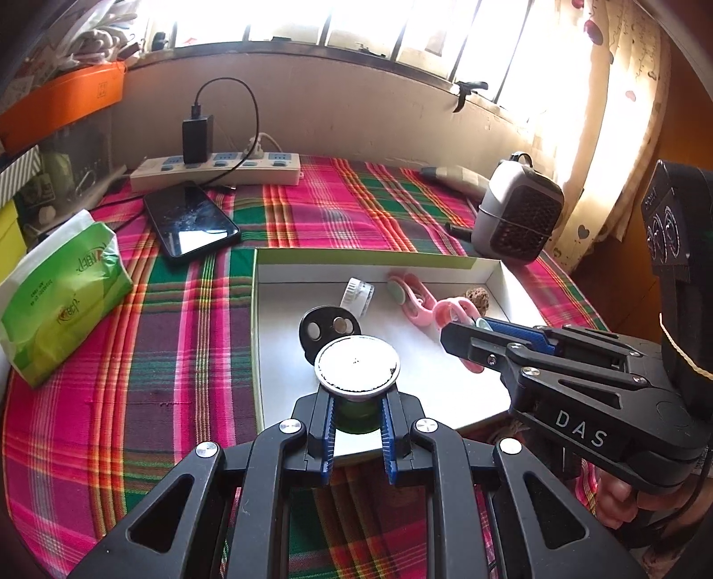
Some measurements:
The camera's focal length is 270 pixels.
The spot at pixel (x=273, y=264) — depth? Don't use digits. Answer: one hundred ninety-nine millimetres
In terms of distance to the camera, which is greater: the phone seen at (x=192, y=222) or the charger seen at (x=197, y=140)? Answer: the charger
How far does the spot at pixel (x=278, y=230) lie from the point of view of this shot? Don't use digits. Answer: two hundred sixty-four millimetres
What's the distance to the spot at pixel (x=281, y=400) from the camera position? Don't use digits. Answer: one hundred fifty-one millimetres
